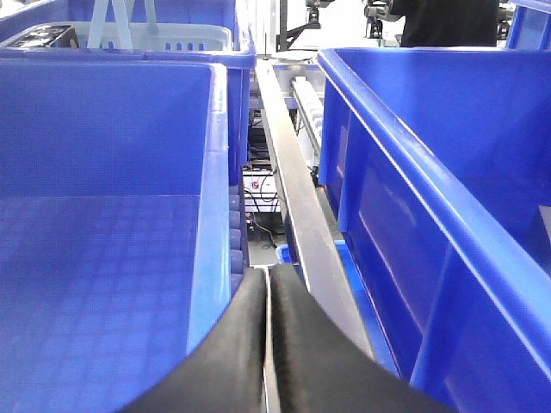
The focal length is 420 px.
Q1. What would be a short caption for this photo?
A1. Blue bins beside metal rails

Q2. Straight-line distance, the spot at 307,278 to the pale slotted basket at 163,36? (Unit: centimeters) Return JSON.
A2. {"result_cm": 44.4}

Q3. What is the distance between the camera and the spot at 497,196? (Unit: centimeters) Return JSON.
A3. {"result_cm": 52.4}

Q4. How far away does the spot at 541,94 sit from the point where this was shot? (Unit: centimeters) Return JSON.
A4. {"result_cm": 51.1}

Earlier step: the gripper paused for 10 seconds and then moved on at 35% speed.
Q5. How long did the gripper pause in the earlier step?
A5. 10 seconds

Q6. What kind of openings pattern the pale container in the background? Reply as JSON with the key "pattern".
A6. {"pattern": "slots"}

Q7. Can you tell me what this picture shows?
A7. Large blue open-topped bins stand side by side with a narrow gap and metal rails between them, and a pale slotted container sits in the background.

